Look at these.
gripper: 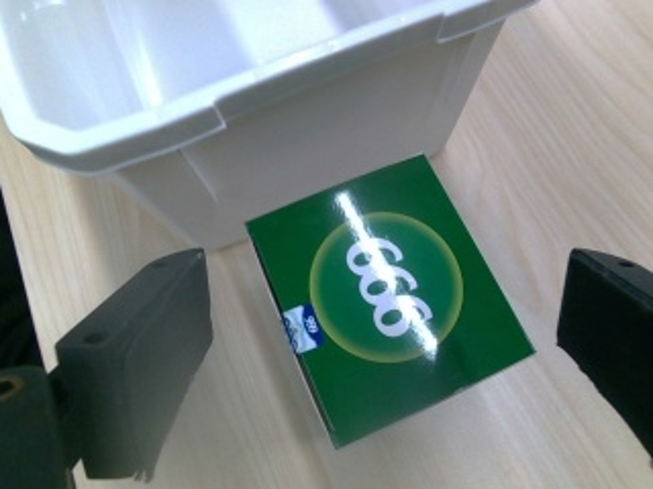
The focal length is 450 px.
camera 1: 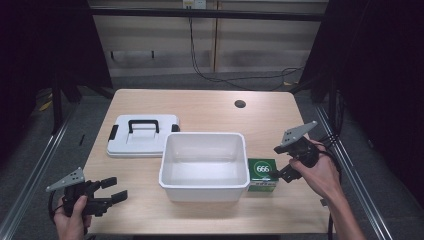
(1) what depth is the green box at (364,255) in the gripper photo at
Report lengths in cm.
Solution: 15.6
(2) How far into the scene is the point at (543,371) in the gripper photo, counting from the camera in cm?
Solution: 21.2
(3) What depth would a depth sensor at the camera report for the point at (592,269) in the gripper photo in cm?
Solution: 8.5
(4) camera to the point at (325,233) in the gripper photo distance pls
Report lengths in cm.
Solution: 16.0
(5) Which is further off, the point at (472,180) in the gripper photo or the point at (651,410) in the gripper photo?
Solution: point at (472,180) in the gripper photo
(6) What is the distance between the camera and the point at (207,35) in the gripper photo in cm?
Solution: 29.0
